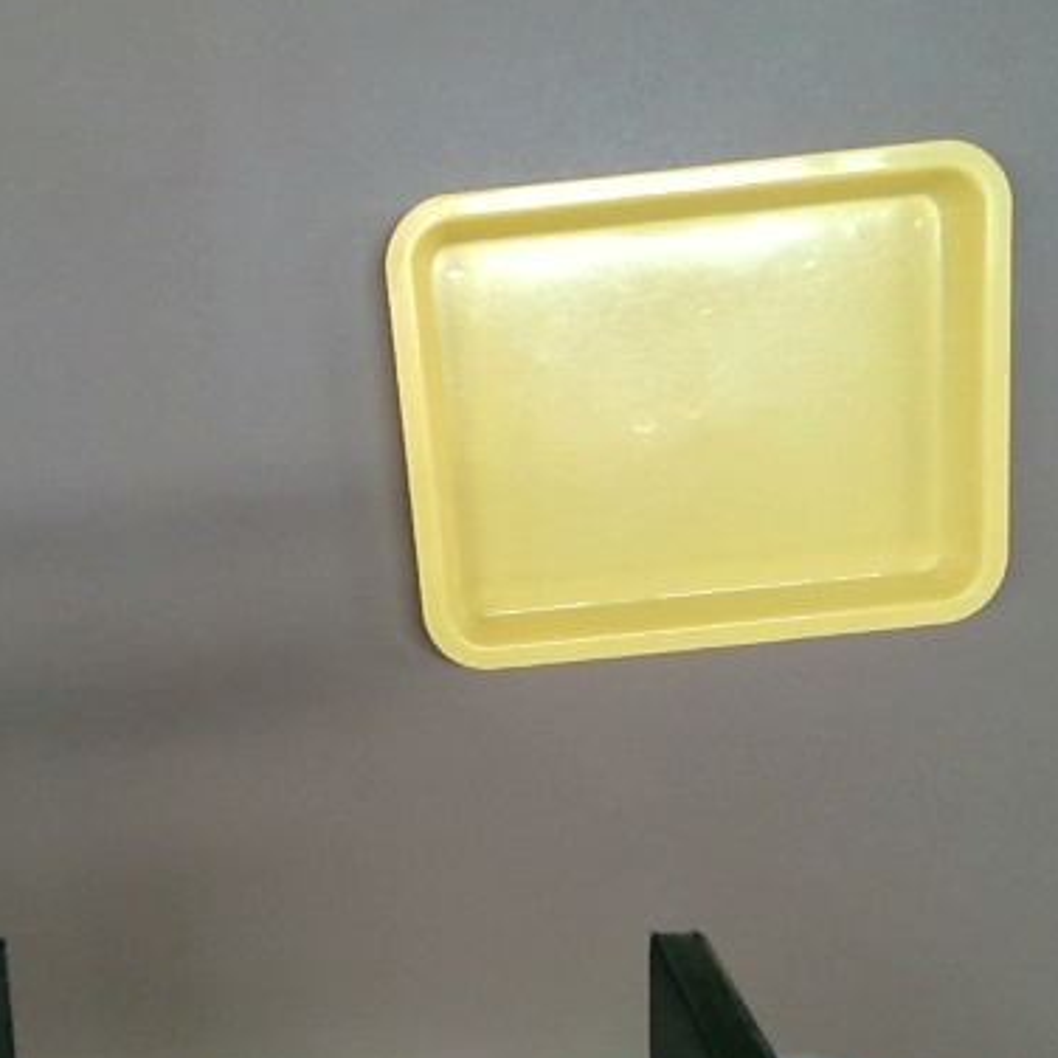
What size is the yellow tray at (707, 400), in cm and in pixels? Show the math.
Actual size ~ 33.2 cm
Edge pixels: (404, 438), (1008, 376)
Size in pixels = sqrt((1008 - 404)**2 + (438 - 376)**2) = 607 px
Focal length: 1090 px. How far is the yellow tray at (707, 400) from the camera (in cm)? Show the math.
Depth = focal length * actual size / size in pixels = 1090 * 33.2 / 607 = 59.6 cm
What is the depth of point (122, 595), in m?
0.652
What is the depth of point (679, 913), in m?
0.692
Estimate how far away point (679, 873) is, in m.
0.686
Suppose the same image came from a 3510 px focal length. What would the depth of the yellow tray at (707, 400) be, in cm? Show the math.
Depth = focal length * actual size / size in pixels = 3510 * 33.2 / 607 = 192.0 cm
